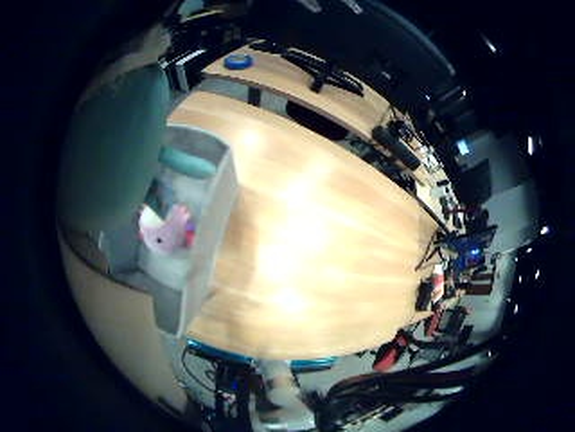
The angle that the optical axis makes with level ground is 75 degrees.
